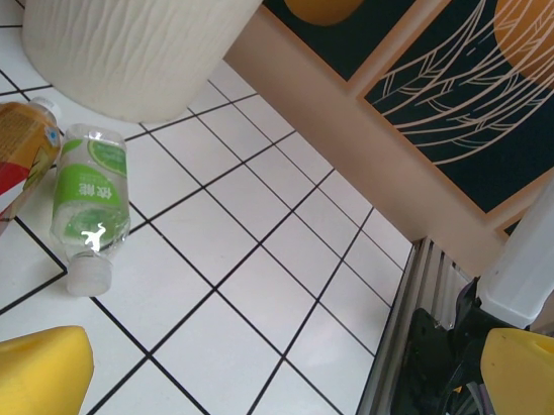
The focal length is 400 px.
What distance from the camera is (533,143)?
2.106 feet

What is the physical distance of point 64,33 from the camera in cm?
40.7

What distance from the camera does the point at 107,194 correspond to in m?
0.344

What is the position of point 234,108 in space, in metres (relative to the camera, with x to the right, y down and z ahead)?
(-0.071, -0.164, 0.659)

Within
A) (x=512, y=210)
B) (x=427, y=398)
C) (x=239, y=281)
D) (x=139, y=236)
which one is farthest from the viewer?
(x=512, y=210)

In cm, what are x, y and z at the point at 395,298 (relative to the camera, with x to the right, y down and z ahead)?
(17.8, 13.6, 59.7)

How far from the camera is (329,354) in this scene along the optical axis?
45.1 cm

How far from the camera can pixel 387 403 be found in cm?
45.0

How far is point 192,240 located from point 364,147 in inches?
17.42

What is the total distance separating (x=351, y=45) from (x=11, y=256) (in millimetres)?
608

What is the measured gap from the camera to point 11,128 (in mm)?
319

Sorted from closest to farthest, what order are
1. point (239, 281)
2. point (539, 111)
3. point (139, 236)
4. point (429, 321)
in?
point (139, 236) < point (239, 281) < point (429, 321) < point (539, 111)

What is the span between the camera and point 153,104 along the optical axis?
48.4 centimetres

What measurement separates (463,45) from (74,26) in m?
0.557

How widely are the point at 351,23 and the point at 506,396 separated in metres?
0.704

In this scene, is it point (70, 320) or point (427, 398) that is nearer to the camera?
point (70, 320)

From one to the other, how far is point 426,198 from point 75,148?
61.1cm

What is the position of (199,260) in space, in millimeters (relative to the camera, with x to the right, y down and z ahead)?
(-83, 56, 430)

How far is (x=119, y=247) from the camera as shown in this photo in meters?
0.348

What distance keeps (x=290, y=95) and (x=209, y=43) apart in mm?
363

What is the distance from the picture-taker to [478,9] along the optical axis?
598mm

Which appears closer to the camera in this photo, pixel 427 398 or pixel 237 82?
pixel 427 398

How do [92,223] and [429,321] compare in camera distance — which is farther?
[429,321]
